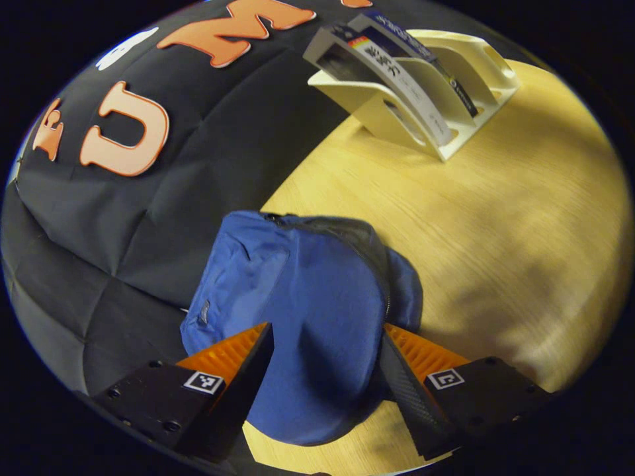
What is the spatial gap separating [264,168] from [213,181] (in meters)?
0.154

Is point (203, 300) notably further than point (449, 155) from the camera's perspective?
Yes

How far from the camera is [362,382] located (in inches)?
3.93

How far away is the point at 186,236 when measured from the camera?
611 mm

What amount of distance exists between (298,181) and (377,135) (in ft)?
0.837

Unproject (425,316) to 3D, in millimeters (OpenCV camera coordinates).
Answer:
(103, 84, 170)

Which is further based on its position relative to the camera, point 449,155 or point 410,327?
point 449,155

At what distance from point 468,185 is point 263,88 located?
0.509 metres

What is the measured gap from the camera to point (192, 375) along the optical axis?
5.9cm

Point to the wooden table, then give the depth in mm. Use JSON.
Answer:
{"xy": [488, 218], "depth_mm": 161}

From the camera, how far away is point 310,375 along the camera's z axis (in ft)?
0.401

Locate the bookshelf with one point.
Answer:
[475, 86]

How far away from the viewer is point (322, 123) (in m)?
0.518

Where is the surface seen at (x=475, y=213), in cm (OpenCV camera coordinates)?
(16.5, -3.0, 17.5)

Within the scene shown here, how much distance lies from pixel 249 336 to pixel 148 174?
2.035 ft

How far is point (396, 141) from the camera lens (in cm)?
29.8

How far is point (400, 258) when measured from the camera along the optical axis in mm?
188

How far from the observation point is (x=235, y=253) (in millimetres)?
331
